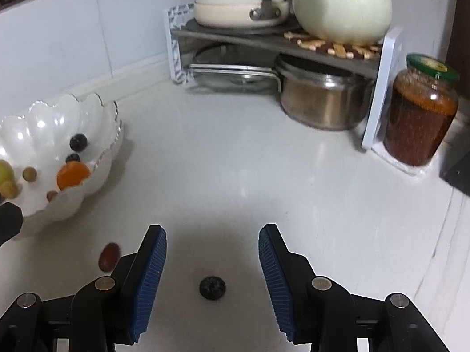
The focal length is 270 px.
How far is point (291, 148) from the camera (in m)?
0.372
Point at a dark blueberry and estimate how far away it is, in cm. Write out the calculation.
Position in the image: (211, 288)
Endpoints: (198, 288), (226, 288)
Span in pixels = 226 − 198 = 28 px
True span ≈ 2.3 cm
Depth = focal length × true span ÷ span in pixels = 270 × 2.3 ÷ 28 = 22.2 cm
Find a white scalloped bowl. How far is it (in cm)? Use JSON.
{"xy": [48, 124], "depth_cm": 40.1}
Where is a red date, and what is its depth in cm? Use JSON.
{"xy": [109, 255], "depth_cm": 23.7}
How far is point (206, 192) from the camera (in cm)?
31.6
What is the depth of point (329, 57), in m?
0.308
